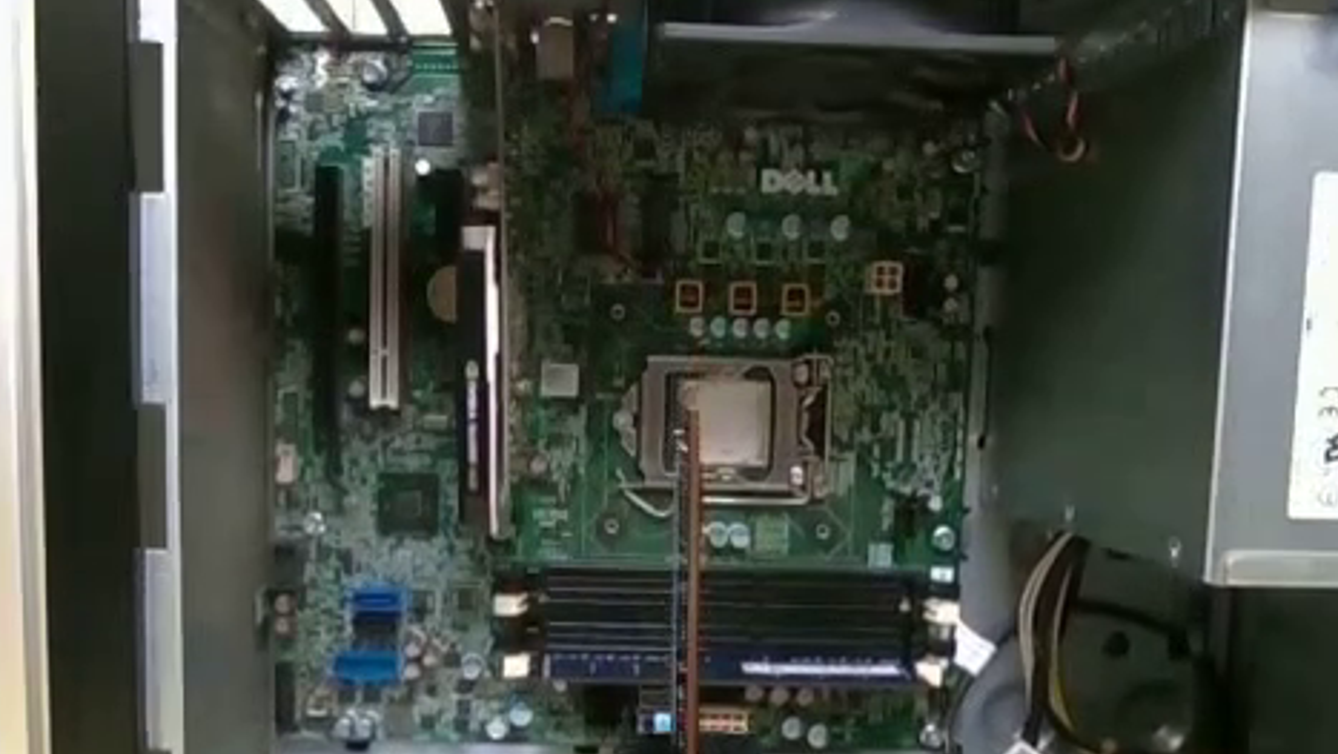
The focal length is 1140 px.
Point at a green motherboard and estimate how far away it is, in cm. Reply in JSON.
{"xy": [772, 270], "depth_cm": 39.4}
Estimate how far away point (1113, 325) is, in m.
0.311
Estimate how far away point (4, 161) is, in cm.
39.6
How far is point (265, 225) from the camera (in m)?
0.387
